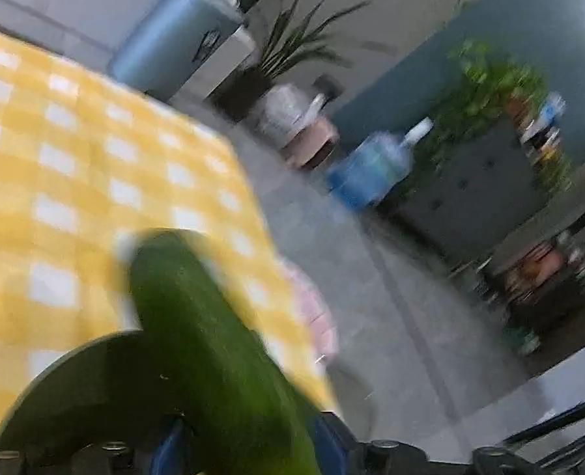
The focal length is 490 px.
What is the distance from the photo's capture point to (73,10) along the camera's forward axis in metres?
1.322

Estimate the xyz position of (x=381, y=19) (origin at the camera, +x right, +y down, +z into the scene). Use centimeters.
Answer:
(41.7, -101.5, 206.2)

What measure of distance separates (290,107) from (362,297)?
0.847 meters

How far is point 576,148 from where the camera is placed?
3263mm

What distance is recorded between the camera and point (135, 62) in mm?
1386

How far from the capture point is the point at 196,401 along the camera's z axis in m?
0.120

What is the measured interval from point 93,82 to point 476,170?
261.1 cm

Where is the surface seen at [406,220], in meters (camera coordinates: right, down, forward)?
(0.671, -0.112, 2.828)

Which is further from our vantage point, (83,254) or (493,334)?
(493,334)

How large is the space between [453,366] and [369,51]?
5.116 ft

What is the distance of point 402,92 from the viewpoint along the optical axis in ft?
7.943

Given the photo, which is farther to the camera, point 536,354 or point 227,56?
point 536,354

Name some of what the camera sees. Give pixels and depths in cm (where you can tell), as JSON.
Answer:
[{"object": "cucumber", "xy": [214, 343], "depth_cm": 11.7}, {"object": "bowl", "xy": [84, 389]}]

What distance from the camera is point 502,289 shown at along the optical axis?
14.310 ft

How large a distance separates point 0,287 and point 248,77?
1802mm

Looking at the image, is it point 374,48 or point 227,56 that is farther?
point 374,48

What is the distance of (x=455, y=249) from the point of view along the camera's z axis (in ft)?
10.705

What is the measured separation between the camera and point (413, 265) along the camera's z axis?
2.778 meters
